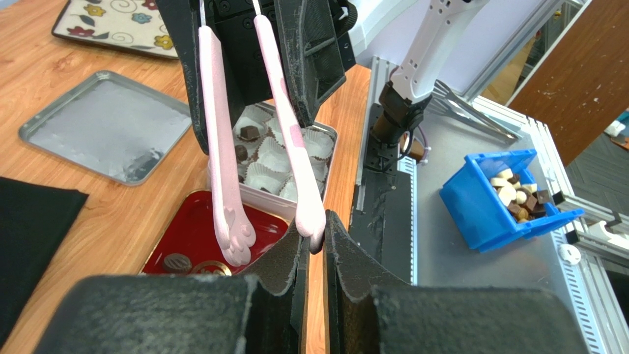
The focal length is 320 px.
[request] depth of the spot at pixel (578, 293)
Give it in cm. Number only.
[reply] 62.4
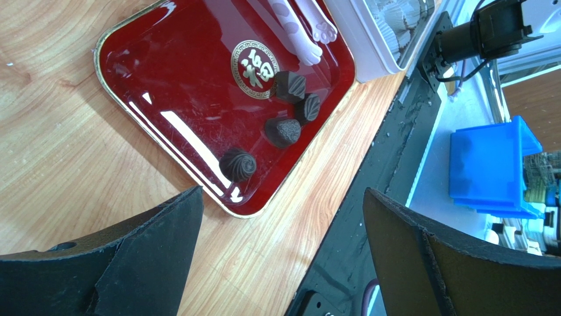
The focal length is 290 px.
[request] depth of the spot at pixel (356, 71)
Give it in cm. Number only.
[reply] 35.9
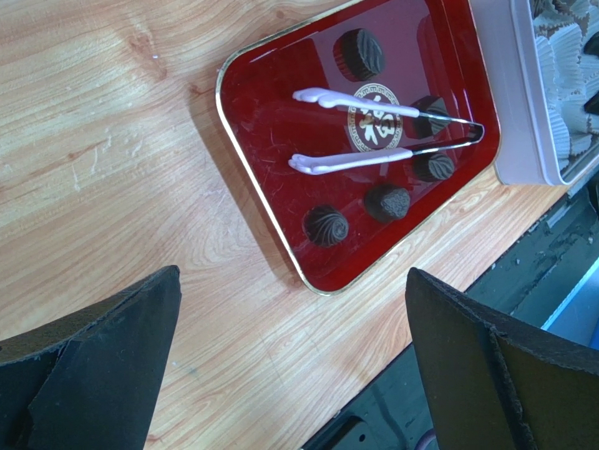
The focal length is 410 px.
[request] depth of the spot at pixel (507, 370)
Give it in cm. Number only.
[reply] 7.8
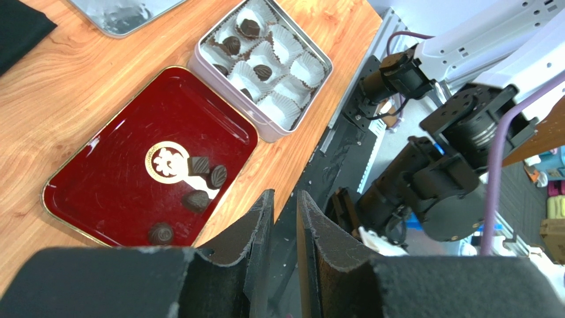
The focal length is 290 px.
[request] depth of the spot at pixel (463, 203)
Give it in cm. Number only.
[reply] 25.4
